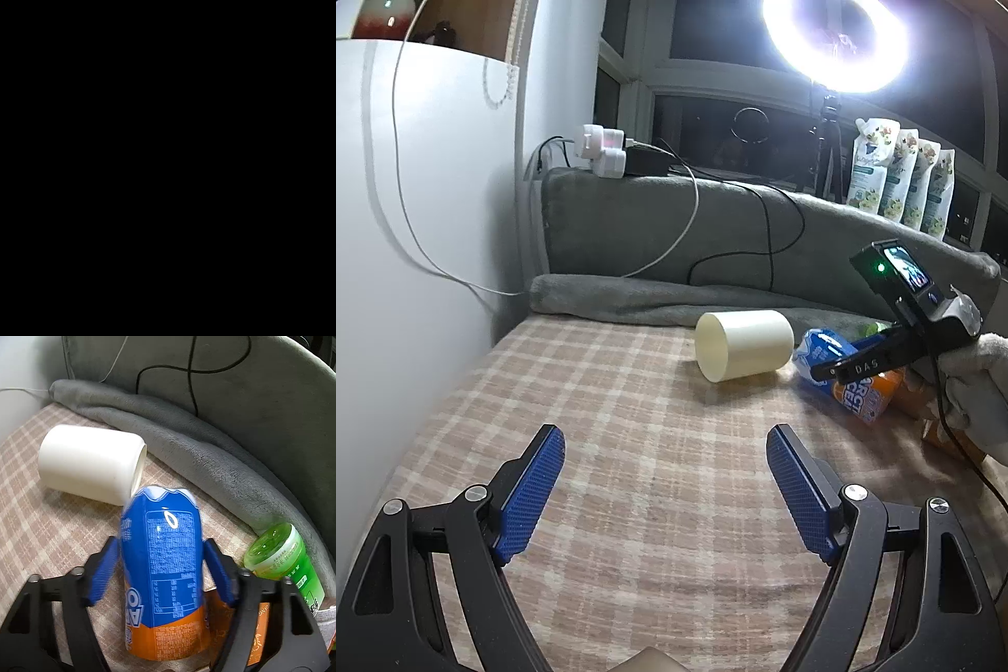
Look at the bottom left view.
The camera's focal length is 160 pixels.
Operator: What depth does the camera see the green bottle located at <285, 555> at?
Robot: 10.3 centimeters
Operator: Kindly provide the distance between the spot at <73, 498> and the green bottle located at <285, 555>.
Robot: 22.5 centimeters
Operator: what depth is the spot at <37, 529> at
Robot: 13.9 centimeters
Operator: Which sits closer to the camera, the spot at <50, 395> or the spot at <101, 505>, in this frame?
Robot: the spot at <101, 505>
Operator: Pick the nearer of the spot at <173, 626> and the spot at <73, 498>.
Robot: the spot at <173, 626>
